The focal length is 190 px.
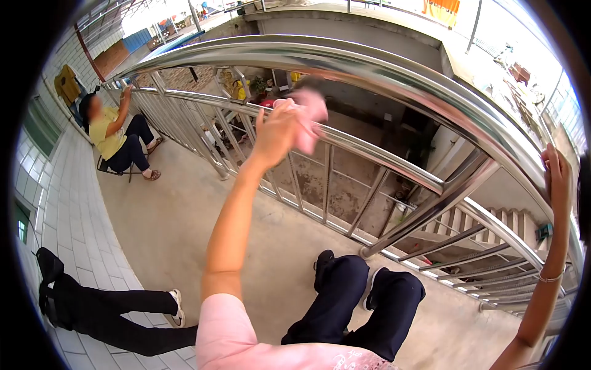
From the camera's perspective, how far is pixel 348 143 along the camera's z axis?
338 millimetres

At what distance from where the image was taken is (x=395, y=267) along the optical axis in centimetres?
90.8

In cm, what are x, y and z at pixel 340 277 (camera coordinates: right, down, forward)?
(9.7, 21.4, 46.4)

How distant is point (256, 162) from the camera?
312 mm

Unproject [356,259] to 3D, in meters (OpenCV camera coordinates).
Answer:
(0.151, 0.178, 0.506)

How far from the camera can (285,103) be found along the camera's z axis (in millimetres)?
353

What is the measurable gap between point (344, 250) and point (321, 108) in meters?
0.792

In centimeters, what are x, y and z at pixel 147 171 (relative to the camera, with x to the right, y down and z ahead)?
(-140.5, -22.3, 127.7)

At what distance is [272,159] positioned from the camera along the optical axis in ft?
1.018

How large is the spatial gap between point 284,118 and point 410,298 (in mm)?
557

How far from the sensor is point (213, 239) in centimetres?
29.2

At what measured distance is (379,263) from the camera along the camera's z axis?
93.1 centimetres

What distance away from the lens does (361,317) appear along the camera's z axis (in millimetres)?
783

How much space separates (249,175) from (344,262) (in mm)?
351

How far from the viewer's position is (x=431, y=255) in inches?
114.66
